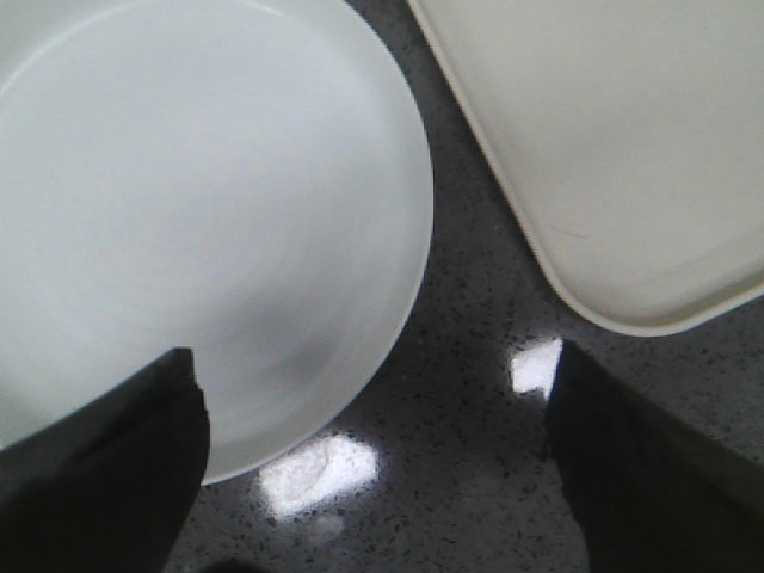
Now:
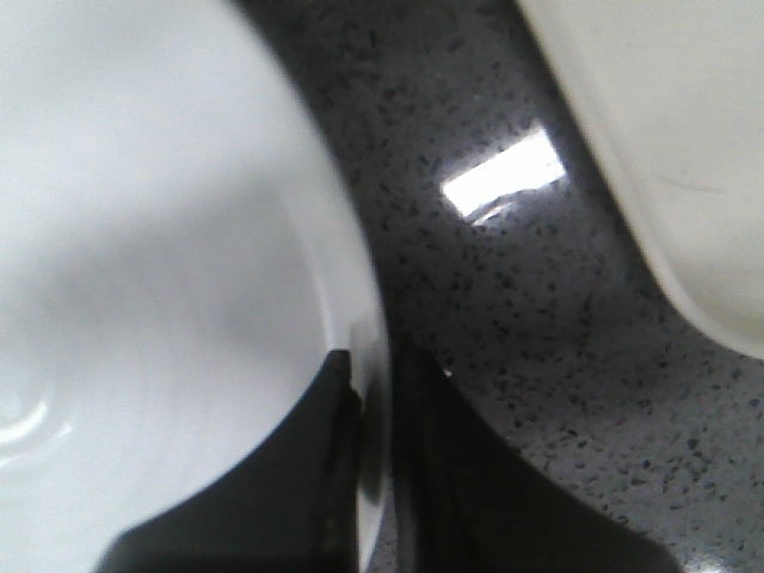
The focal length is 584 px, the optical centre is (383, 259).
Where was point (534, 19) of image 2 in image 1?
[486, 138]
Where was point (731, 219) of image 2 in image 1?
[597, 254]
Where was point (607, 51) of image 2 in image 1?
[524, 157]
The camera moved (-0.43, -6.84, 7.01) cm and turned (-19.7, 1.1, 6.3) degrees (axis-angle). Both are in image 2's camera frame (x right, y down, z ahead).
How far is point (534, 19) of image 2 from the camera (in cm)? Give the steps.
In image 1: (486, 138)
Lens distortion: small
Corrected for the turn = (486, 138) rotated by (19.7, -1.1, -6.3) degrees = (461, -109)
Disparity in y = -109 − 19 = -128 px
Pixels from centre = -109 − 259 = -368 px
Depth = (focal length × move down − pixels from centre × move ahead) / disparity = (584 × (-6.84) − (-368) × 7.01) / (-128) = (-3994.56 − (-2579.68)) / (-128) = -1414.88 / (-128) = 11.1 cm
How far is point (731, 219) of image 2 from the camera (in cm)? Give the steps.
In image 1: (597, 254)
Lens distortion: small
Corrected for the turn = (597, 254) rotated by (19.7, -1.1, -6.3) degrees = (586, 20)
Disparity in y = 20 − 219 = -199 px
Pixels from centre = 20 − 259 = -239 px
Depth = (focal length × move down − pixels from centre × move ahead) / disparity = (584 × (-6.84) − (-239) × 7.01) / (-199) = (-3994.56 − (-1675.39)) / (-199) = -2319.17 / (-199) = 11.7 cm
